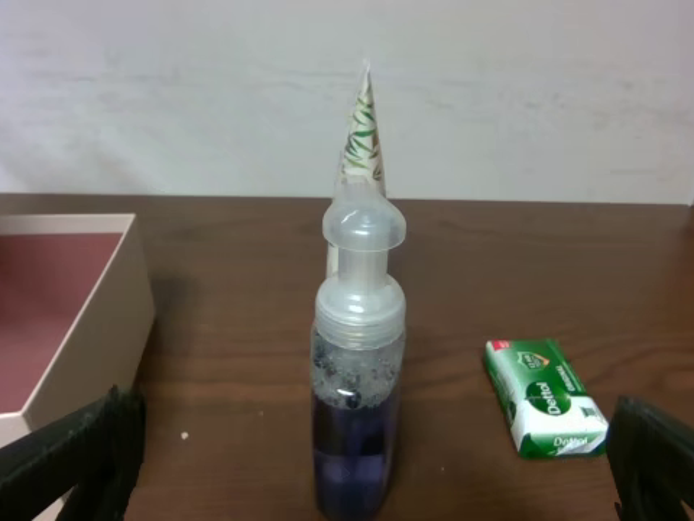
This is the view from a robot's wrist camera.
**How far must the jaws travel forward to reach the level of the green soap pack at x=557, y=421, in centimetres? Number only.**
14.4

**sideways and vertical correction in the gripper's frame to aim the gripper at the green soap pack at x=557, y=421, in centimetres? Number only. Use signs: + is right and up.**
[+10.9, -13.5]

